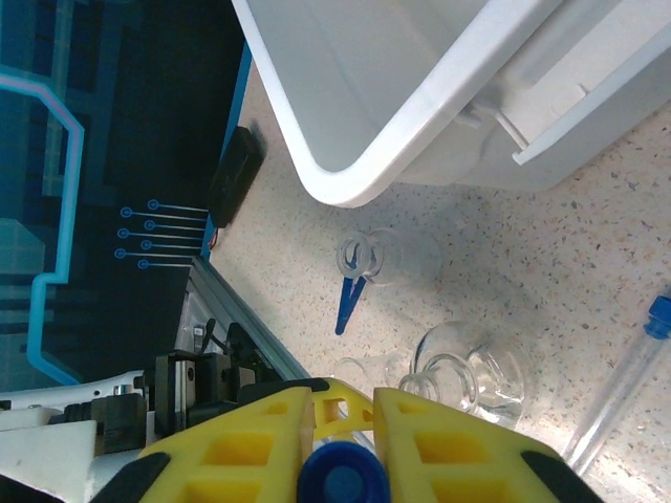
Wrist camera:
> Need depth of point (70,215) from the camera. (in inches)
24.3in.
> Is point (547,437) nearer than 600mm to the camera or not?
Yes.
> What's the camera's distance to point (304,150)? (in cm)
17.8cm.
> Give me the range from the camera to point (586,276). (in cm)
24.5cm.
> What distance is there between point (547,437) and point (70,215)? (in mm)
671mm.
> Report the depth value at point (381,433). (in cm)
7.6cm.
